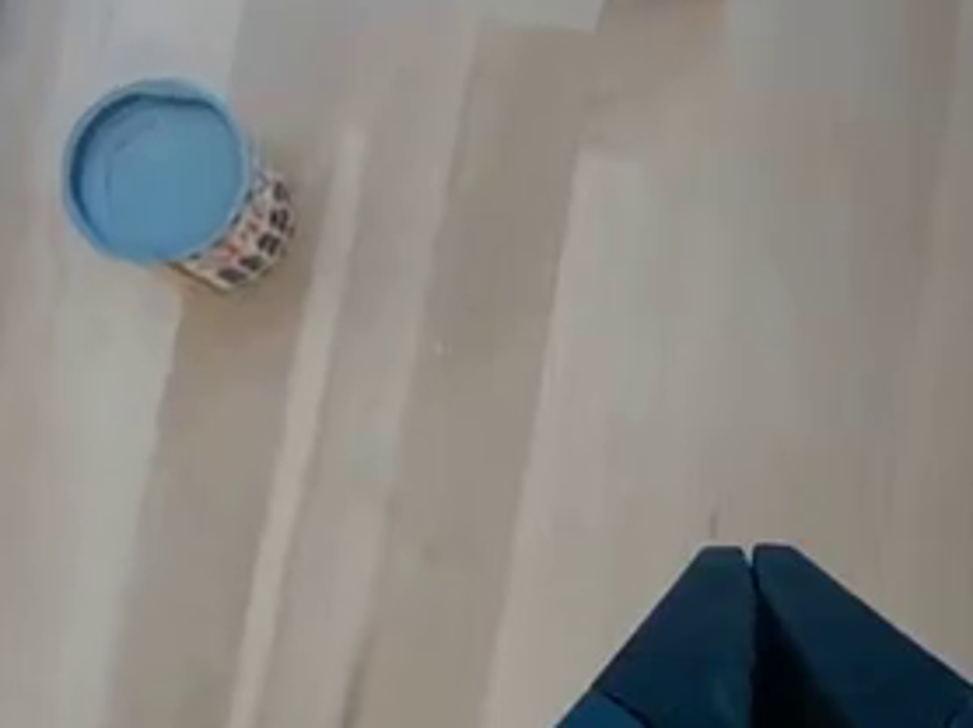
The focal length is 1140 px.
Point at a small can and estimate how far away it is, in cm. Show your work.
Position in the image: (176, 194)
Endpoints: (157, 263), (209, 96)
Span in pixels = sqrt((209 - 157)**2 + (263 - 96)**2) = 175 px
True span ~ 6.1 cm
Distance from the camera = focal length * true span / span in pixels = 1140 * 6.1 / 175 = 39.7 cm
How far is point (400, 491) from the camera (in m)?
0.43
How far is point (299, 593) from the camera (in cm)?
42.9
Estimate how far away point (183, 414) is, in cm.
43.5
